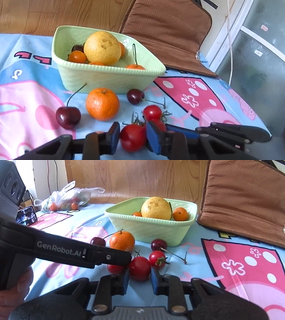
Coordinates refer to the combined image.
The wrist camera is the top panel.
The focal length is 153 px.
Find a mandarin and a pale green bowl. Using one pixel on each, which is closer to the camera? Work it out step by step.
Mandarin: at (102, 104), depth ≈ 16.5 cm
Pale green bowl: at (109, 78), depth ≈ 19.2 cm
Compare the depths: 16.5 < 19.2
Answer: mandarin
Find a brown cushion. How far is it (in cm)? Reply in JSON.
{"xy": [168, 33], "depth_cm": 51.2}
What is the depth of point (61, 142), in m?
0.085
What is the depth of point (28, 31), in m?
0.310
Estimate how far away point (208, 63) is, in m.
0.686
